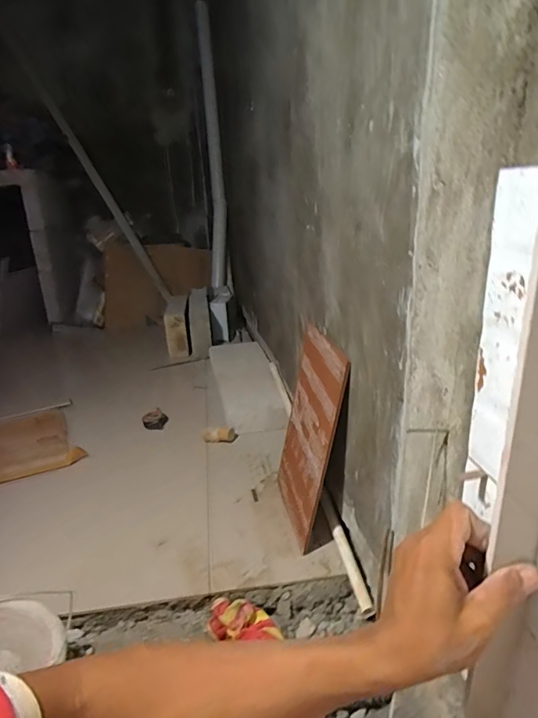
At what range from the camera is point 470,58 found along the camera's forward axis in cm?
38.4

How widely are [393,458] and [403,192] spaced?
1.126 ft

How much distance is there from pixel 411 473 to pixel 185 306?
1.68 meters

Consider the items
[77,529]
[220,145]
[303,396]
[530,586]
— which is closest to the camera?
[530,586]

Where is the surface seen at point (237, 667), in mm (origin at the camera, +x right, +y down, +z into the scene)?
(-22, 217, 319)

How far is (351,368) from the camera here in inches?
30.14

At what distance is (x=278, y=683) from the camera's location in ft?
1.02

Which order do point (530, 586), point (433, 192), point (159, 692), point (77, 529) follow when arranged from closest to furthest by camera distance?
point (159, 692) → point (530, 586) → point (433, 192) → point (77, 529)

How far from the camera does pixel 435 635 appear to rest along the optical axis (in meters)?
0.32

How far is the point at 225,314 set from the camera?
88.14 inches

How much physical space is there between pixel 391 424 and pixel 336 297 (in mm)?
273

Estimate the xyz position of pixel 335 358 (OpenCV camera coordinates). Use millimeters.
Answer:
(120, -1, 825)

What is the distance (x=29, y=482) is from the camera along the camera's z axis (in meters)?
1.22

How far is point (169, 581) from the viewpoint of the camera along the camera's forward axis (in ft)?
2.75

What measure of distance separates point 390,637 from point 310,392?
65.0 centimetres

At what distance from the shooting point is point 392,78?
515mm

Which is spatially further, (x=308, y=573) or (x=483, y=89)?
(x=308, y=573)

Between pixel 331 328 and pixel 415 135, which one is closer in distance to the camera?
pixel 415 135

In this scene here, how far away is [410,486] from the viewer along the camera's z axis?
590mm

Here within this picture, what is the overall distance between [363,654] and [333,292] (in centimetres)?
60.2

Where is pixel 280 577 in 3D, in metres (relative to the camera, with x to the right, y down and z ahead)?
(0.021, 0.410, 0.853)

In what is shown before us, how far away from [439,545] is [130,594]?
67.4 cm

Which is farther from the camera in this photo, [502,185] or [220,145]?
[220,145]
